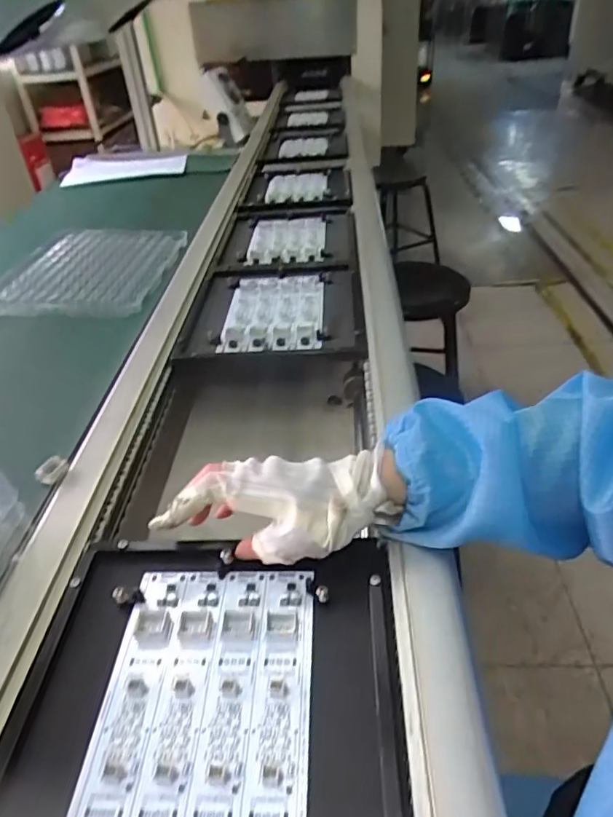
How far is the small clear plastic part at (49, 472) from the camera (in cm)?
49.3
